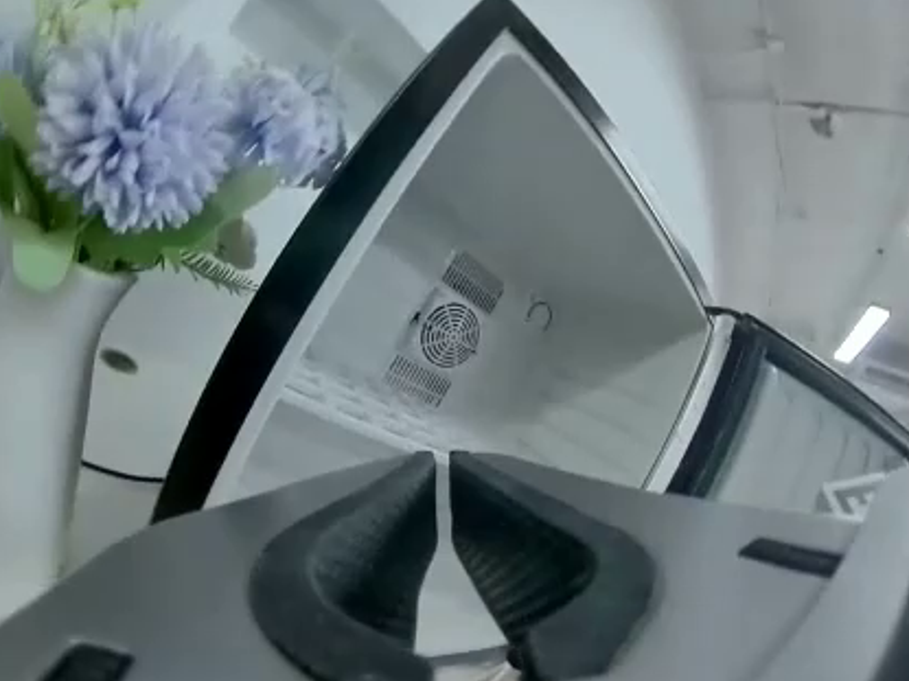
Do you know how wide the little round fan is, in centimetres? Reply in plain English. -> I'd say 8.3 centimeters.
